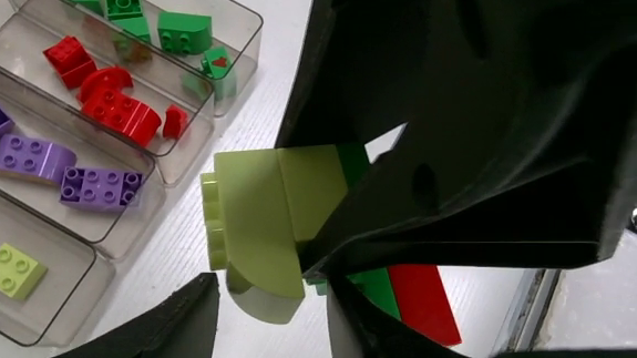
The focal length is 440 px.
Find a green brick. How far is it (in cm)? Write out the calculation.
Position in the image: (123, 3)
Edge pixels: (105, 5), (139, 1)
Size in the image = √((139 - 105)² + (5 - 1)²) = 34 px
Actual size ≈ 3.2 cm
Distance = focal length · actual size / size in the image = 440 · 3.2 / 34 = 41.4 cm
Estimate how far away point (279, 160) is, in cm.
13.1
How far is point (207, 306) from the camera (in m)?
0.136
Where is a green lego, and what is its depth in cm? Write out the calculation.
Position in the image: (12, 273)
Edge pixels: (0, 291), (25, 254)
Size in the image = √((25 - 0)² + (291 - 254)²) = 45 px
Actual size ≈ 3.1 cm
Distance = focal length · actual size / size in the image = 440 · 3.1 / 45 = 30.3 cm
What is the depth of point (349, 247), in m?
0.108
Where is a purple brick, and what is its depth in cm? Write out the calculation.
Position in the image: (28, 159)
Edge pixels: (29, 179), (37, 139)
Size in the image = √((37 - 29)² + (179 - 139)²) = 41 px
Actual size ≈ 3.4 cm
Distance = focal length · actual size / size in the image = 440 · 3.4 / 41 = 36.5 cm
